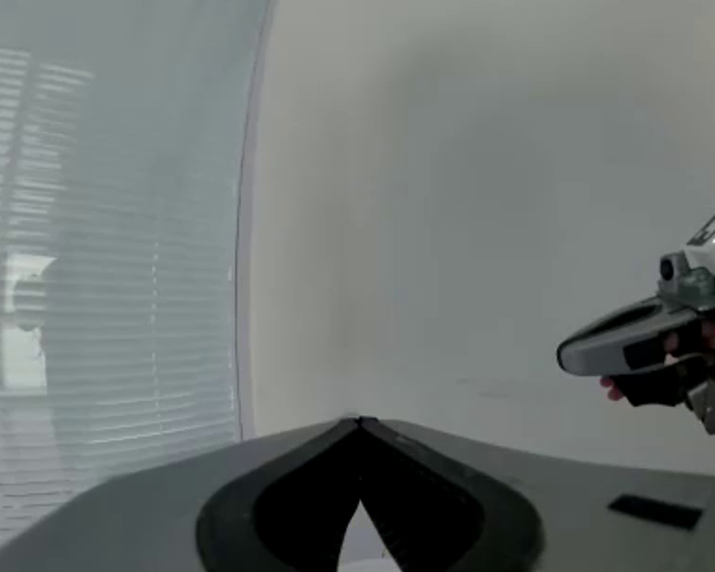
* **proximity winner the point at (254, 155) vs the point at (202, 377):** The point at (202, 377).
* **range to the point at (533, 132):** 17.3 inches.
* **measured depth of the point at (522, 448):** 16.5 inches.
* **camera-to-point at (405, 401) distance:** 24.0 inches.
